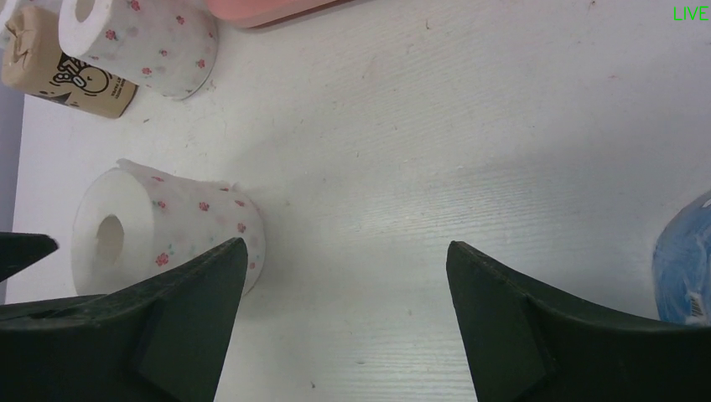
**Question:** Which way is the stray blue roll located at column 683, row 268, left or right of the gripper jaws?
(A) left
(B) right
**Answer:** B

